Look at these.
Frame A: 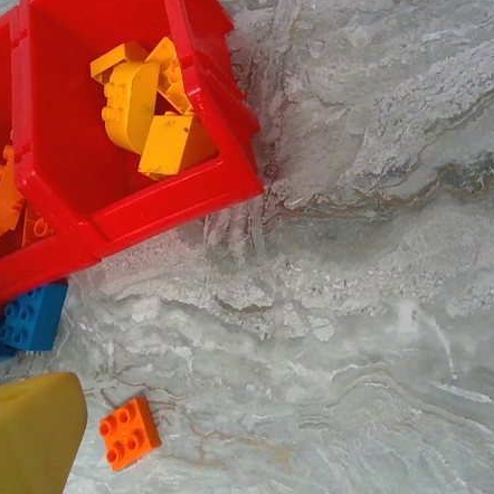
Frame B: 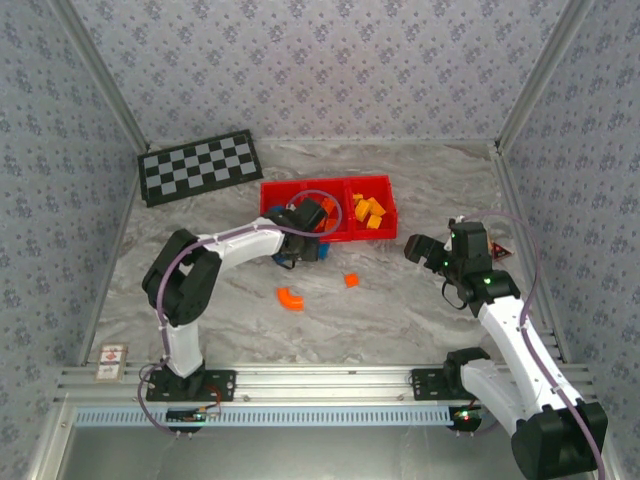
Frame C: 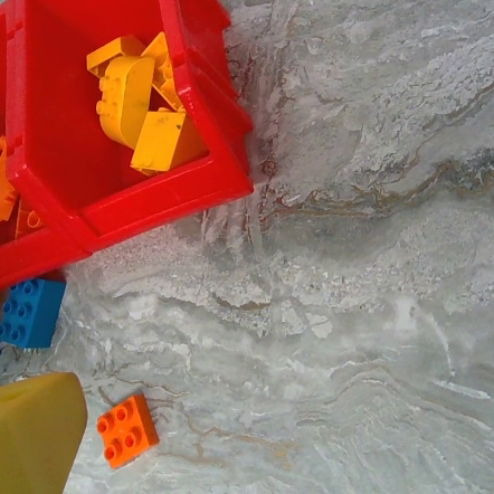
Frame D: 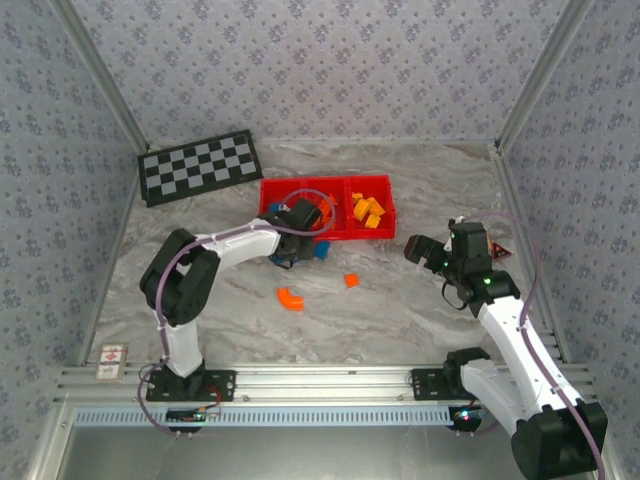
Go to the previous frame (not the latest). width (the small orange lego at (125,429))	0.033m
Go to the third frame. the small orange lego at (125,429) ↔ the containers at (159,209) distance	0.134m
